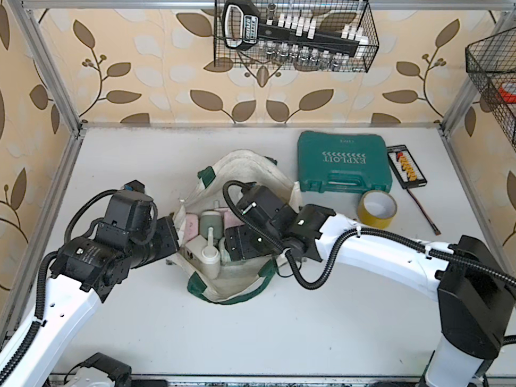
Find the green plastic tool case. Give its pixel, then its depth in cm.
(329, 162), 106.7 cm
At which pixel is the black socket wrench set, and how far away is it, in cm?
(285, 39), 86.6 cm
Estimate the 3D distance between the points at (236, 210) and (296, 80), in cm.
58.9
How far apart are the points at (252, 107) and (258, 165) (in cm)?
39.3
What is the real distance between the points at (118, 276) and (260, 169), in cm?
41.5
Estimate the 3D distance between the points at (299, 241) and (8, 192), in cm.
72.0
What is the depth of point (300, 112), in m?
1.221
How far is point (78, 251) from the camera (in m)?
0.517
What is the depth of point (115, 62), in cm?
108.5
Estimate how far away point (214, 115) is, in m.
1.226
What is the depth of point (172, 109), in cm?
121.6
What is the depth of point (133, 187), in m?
0.695
